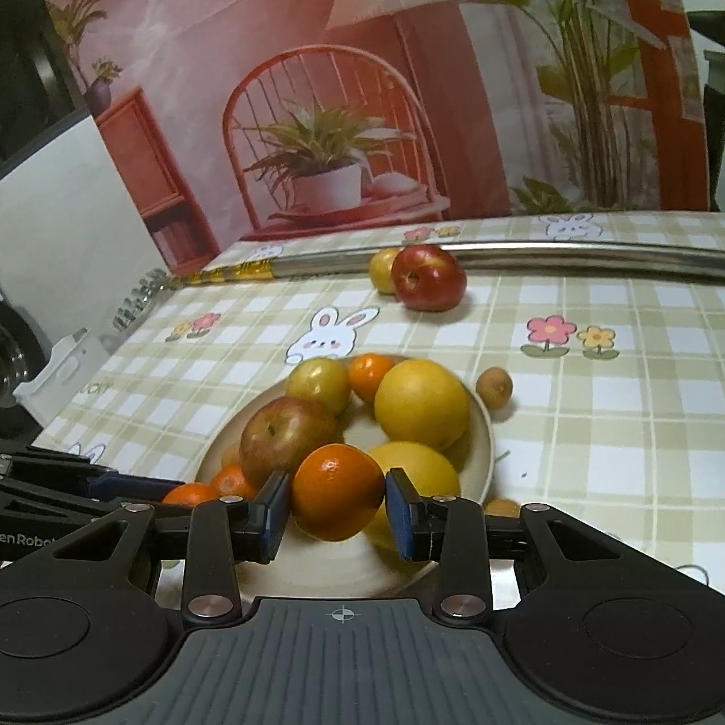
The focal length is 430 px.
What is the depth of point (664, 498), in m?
0.192
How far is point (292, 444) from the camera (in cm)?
23.8
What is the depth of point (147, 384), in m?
0.494
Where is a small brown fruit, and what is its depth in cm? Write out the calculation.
Position in the image: (494, 386)
Edges: (484, 371), (507, 405)
Size in pixels = √((507 - 484)² + (405 - 371)²) = 41 px
Real size ≈ 2.8 cm
Depth = focal length · real size / size in pixels = 430 · 2.8 / 41 = 29.4 cm
